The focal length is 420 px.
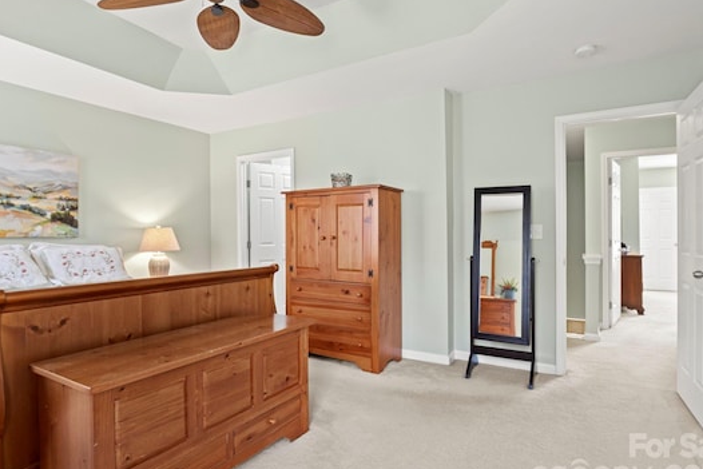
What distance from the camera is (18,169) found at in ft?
11.7

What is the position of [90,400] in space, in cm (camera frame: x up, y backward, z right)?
(-58, -148, -92)

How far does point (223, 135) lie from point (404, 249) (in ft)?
9.34

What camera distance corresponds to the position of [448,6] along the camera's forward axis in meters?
2.77

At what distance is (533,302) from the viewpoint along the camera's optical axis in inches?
137

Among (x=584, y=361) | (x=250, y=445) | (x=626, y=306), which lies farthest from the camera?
(x=626, y=306)

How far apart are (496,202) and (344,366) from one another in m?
1.93

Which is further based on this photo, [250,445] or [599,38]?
[599,38]

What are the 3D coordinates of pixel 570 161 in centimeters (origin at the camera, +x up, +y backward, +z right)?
(100, -581, 295)

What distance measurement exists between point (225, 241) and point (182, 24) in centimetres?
268

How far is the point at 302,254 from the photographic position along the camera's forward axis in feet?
13.0

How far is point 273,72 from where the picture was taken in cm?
364

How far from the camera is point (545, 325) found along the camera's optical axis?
11.8 ft

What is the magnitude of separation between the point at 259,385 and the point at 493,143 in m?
2.85

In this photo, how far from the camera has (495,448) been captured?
2369 mm

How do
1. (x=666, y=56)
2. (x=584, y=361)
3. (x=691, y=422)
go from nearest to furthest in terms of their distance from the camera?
(x=691, y=422) → (x=666, y=56) → (x=584, y=361)

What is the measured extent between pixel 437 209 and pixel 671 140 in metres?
2.80

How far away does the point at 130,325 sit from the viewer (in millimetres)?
2124

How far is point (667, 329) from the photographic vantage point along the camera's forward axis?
16.7ft

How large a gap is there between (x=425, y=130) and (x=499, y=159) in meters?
0.70

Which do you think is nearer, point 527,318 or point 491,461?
point 491,461

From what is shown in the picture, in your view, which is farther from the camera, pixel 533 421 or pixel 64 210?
pixel 64 210

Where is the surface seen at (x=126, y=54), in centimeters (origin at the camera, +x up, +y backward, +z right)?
(148, -340, -185)
